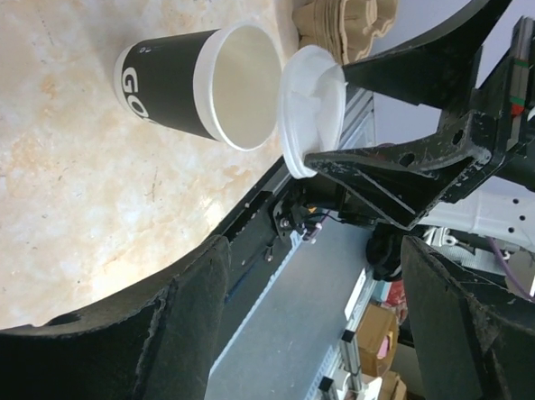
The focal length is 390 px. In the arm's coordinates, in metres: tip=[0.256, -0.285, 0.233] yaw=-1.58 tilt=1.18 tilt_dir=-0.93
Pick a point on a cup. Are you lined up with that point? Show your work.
Cup: pixel (197, 79)
Going straight down, the gripper lands at: (9, 178)
Gap right in the image: about 0.069 m
Gap up in the image: about 0.061 m
Image right, in the arm's axes = (cos(yaw), sin(yaw)) = (cos(-1.58), sin(-1.58)) = (-0.009, -1.000)
Image up, in the arm's axes = (-sin(yaw), cos(yaw)) = (1.000, -0.009)
Move = gap right * image right + gap up * image up = 0.069 * (-0.009, -1.000) + 0.061 * (1.000, -0.009) = (0.060, -0.070) m
New position = tip + move = (0.256, -0.285) + (0.060, -0.070) = (0.316, -0.355) m
Distance to move = sqrt(0.060^2 + (-0.070)^2) = 0.092 m
Lined up (within 0.02 m)? 0.092 >= 0.02, so no
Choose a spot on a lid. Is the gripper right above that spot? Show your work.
Lid: pixel (311, 92)
Going straight down, the gripper lands at: (9, 178)
Gap right in the image: about 0.100 m
Gap up in the image: about 0.053 m
Image right, in the arm's axes = (cos(yaw), sin(yaw)) = (cos(-1.58), sin(-1.58)) = (-0.009, -1.000)
Image up, in the arm's axes = (-sin(yaw), cos(yaw)) = (1.000, -0.009)
Move = gap right * image right + gap up * image up = 0.100 * (-0.009, -1.000) + 0.053 * (1.000, -0.009) = (0.052, -0.100) m
New position = tip + move = (0.256, -0.285) + (0.052, -0.100) = (0.308, -0.385) m
Distance to move = sqrt(0.052^2 + (-0.100)^2) = 0.113 m
Lined up (within 0.02 m)? 0.113 >= 0.02, so no
